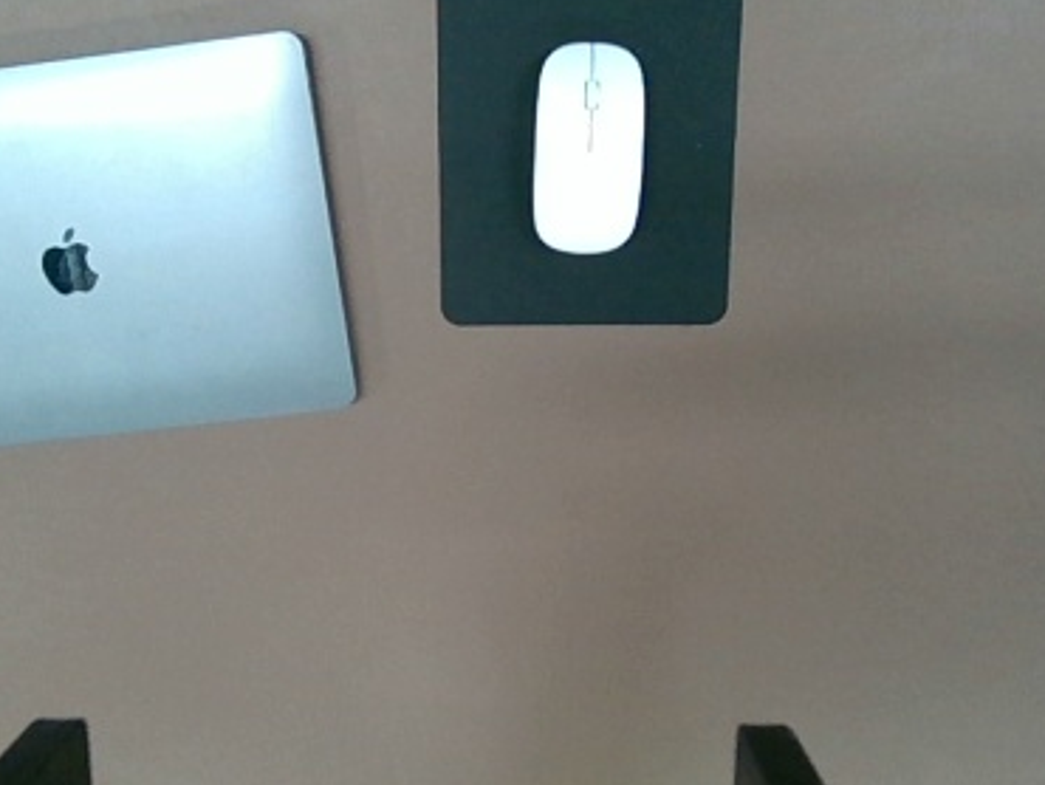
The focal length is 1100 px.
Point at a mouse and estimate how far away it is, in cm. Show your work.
Location: (594, 100)
Edges: (584, 252), (593, 43)
Apparent span = sqrt((593 - 584)**2 + (252 - 43)**2) = 209 px
Physical span ~ 11.2 cm
Depth = focal length * physical span / apparent span = 1100 * 11.2 / 209 = 58.9 cm
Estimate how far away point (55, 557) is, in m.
0.675
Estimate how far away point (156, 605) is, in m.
0.683
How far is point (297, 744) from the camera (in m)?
0.709
